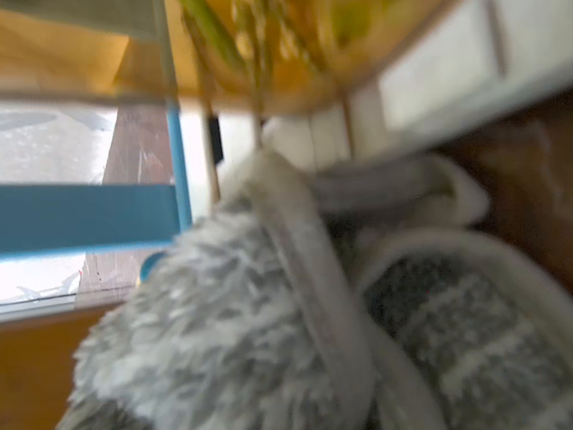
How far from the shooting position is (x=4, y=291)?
737 mm

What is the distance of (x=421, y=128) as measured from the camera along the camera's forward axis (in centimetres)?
6.3

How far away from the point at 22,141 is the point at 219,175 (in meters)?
0.369

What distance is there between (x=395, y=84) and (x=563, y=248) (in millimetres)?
36

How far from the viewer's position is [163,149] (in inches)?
9.19

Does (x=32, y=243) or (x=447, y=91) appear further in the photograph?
(x=32, y=243)

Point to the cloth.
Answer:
[259, 364]

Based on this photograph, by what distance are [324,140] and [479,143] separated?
0.030 m

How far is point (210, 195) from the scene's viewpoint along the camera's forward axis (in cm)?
13.0

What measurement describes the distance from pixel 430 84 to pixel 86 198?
11.4 cm

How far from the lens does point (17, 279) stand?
2.319ft

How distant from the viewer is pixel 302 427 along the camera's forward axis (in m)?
0.059

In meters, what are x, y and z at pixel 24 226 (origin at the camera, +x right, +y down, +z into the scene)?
(-0.077, 0.004, 0.121)

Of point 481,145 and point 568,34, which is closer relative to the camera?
point 568,34

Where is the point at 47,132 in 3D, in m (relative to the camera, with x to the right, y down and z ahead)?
(-0.229, -0.073, 0.399)

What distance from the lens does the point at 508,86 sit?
0.168 feet

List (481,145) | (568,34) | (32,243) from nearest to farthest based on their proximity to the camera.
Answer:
(568,34), (481,145), (32,243)

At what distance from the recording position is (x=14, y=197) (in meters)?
0.121
